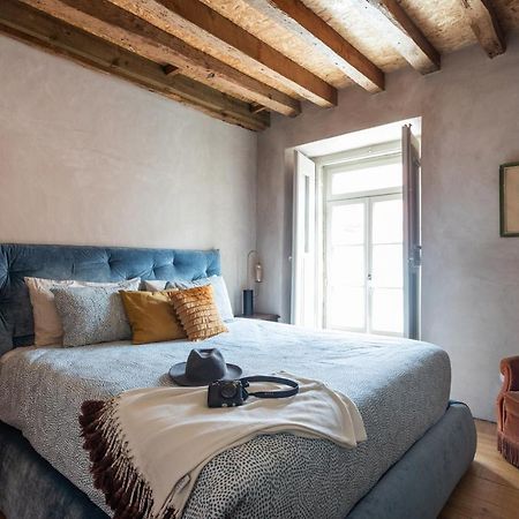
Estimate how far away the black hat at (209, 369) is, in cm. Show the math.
Endpoints: (168, 374), (242, 370)
Physical span ≈ 29.5 cm
Span in the image = √((242 - 168)² + (374 - 370)²) = 74 px
Focal length ≈ 360 px
Distance = focal length × physical span / span in the image = 360 × 29.5 / 74 = 143.5 cm
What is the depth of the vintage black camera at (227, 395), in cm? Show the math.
Endpoints: (207, 397), (248, 394)
Physical span ≈ 13.2 cm
Span in the image = √((248 - 207)² + (397 - 394)²) = 41 px
Distance = focal length × physical span / span in the image = 360 × 13.2 / 41 = 115.9 cm
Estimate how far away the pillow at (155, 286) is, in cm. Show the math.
Endpoints: (142, 285), (166, 285)
Physical span ≈ 17.6 cm
Span in the image = 166 - 142 = 24 px
Distance = focal length × physical span / span in the image = 360 × 17.6 / 24 = 264.0 cm
